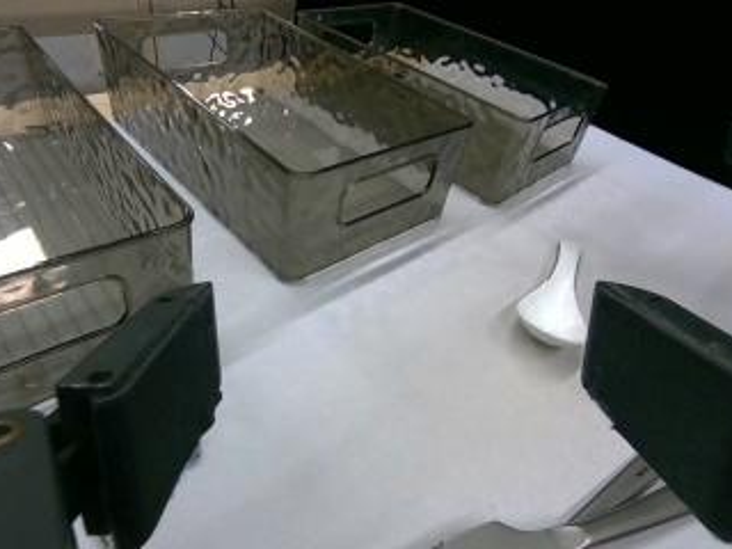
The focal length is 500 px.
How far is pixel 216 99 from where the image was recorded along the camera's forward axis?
0.469 meters

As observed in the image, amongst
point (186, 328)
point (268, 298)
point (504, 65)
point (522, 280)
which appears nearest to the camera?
point (186, 328)

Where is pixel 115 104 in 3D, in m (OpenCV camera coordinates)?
(-0.204, -0.139, 0.399)

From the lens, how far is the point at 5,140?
35.9 centimetres

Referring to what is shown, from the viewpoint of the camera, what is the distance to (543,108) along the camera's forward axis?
492 millimetres

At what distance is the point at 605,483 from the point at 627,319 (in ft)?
0.611

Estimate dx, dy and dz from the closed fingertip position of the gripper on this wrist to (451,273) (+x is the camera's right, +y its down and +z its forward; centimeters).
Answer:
(4.8, -0.7, 21.9)

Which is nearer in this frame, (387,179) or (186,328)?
(186,328)

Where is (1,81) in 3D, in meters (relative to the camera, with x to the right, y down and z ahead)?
(-0.261, -0.139, 0.349)

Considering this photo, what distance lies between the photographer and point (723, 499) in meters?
0.067

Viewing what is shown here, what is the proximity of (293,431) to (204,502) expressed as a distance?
0.047m

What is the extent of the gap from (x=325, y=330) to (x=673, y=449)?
0.694ft

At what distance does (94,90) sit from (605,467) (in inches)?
20.42

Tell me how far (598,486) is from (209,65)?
44.9 centimetres

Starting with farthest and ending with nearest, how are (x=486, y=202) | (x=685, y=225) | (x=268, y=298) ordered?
(x=685, y=225), (x=486, y=202), (x=268, y=298)

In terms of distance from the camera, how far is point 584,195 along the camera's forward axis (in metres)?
0.447

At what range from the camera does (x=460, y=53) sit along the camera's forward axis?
53.3cm

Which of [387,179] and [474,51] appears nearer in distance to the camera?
[387,179]

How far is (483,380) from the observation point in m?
0.266

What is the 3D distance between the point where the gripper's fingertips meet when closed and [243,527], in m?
0.134

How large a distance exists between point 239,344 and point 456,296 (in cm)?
13.8

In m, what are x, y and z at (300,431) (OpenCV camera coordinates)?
(-0.030, 0.072, 0.226)

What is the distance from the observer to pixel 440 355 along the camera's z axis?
0.275 meters

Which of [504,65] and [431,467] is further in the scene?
[504,65]

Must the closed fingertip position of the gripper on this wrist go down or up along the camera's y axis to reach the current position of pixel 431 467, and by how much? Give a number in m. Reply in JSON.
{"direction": "down", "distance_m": 0.081}

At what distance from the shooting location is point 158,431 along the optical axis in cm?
7.0

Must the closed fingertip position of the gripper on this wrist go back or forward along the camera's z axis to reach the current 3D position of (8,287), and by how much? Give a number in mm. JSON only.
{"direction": "forward", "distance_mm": 58}
